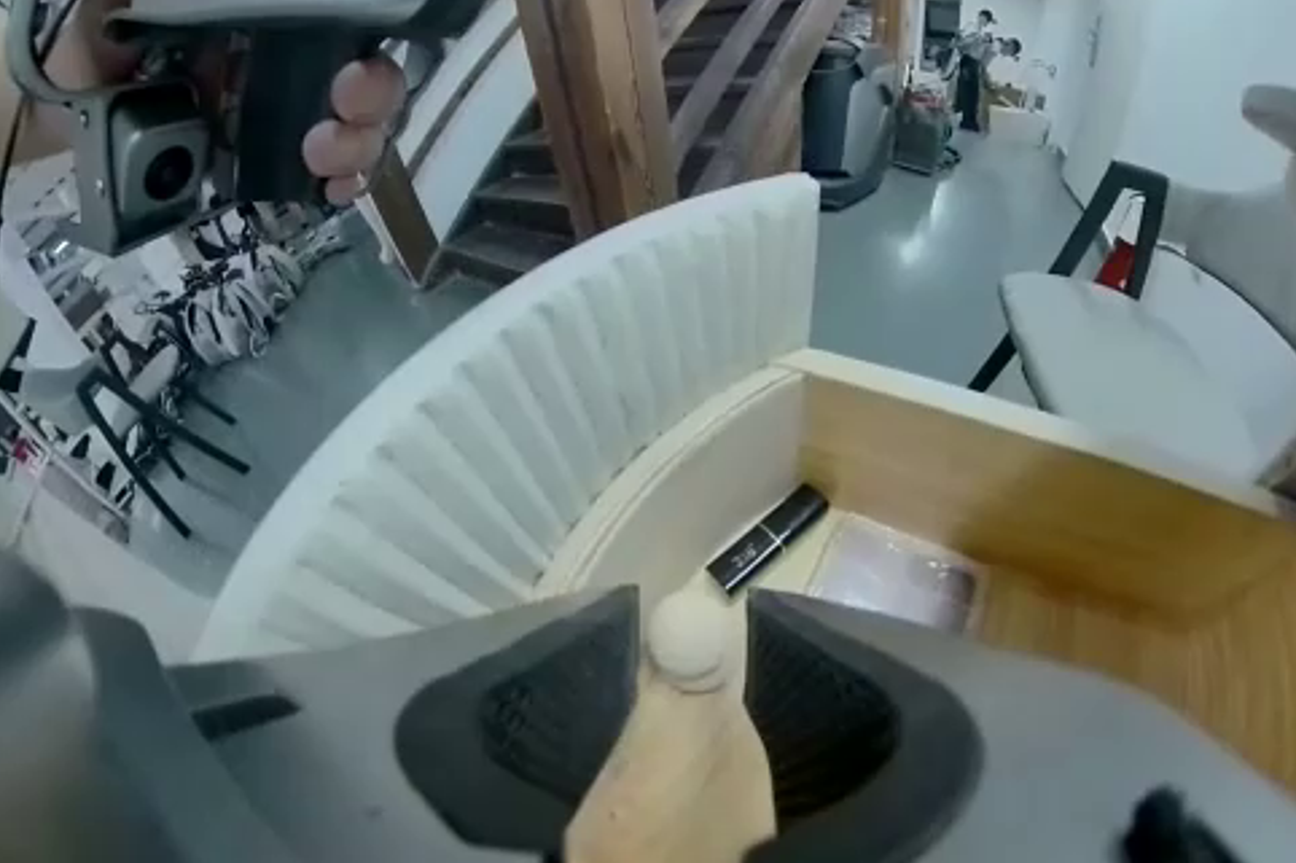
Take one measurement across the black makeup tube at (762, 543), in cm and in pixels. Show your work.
True span ≈ 7.3 cm
Edges: (719, 582), (819, 492)
Span in the image = sqrt((819 - 719)^2 + (582 - 492)^2) = 135 px
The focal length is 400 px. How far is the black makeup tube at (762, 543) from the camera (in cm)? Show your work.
Depth = focal length * true span / span in the image = 400 * 7.3 / 135 = 21.6 cm
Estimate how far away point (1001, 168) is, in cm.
221.1
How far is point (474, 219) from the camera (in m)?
1.662
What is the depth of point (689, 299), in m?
0.125
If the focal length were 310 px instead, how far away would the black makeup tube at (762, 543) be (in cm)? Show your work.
Depth = focal length * true span / span in the image = 310 * 7.3 / 135 = 16.8 cm
